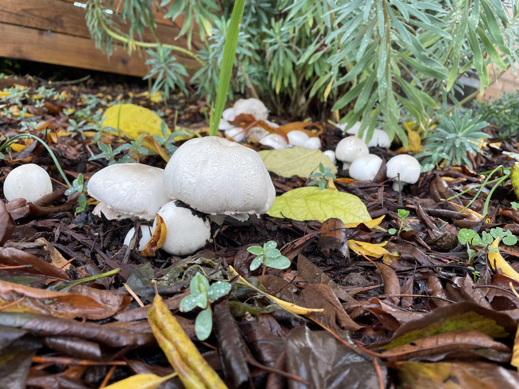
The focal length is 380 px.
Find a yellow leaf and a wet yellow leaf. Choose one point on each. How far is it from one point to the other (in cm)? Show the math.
Yellow leaf: pixel (318, 206), depth ~ 37.5 cm
Wet yellow leaf: pixel (277, 301), depth ~ 23.6 cm
Offset across the image ~ 7.3 cm
Depth offset = 37.5 - 23.6 = 13.9 cm
Total distance = sqrt(offset across the image**2 + depth offset**2) = sqrt(7.3**2 + 13.9**2) = 15.7 cm
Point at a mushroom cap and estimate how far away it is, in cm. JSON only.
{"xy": [219, 178], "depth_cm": 28.5}
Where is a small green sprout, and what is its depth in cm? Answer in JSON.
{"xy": [202, 302], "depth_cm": 20.8}
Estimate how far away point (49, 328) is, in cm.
19.4
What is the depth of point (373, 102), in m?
0.46
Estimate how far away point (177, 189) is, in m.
0.29
